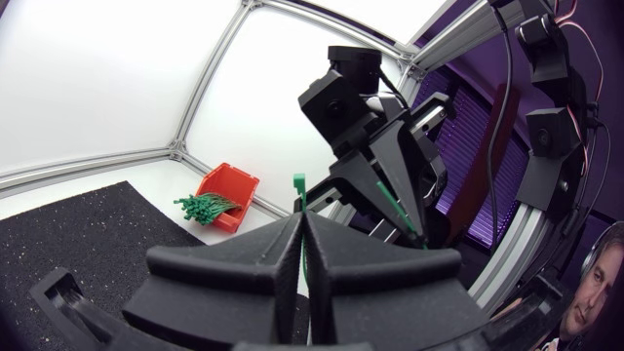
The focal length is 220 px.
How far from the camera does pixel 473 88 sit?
2.134m

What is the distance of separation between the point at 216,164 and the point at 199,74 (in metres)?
0.378

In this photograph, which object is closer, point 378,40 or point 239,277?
point 239,277

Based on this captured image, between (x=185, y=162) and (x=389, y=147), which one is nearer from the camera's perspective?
(x=389, y=147)

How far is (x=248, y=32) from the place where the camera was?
0.782m

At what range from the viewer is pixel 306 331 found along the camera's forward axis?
34.9 centimetres

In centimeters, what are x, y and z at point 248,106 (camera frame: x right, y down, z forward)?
(-21.1, -20.2, 81.8)

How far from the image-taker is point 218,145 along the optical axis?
84.7 centimetres

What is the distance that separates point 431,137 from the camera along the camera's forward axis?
231.7 centimetres

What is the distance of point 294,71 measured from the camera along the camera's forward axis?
78.7cm

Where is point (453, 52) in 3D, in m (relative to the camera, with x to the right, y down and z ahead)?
(0.430, -0.305, 0.467)

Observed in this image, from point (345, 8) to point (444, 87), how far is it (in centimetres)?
244.9

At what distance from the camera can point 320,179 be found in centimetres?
82.9

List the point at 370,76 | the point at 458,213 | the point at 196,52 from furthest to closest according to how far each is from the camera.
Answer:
the point at 458,213
the point at 196,52
the point at 370,76

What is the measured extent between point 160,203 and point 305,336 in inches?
19.63

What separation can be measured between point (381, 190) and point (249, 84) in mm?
791

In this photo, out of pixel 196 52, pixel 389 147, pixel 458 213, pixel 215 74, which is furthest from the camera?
pixel 458 213

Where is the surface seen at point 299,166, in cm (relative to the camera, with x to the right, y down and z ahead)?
(-1.2, 2.7, 82.9)

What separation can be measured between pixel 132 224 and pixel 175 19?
590mm

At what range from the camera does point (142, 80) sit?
0.517 m

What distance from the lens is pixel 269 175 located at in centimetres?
84.4

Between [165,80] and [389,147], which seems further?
[165,80]

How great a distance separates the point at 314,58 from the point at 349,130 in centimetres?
69.2
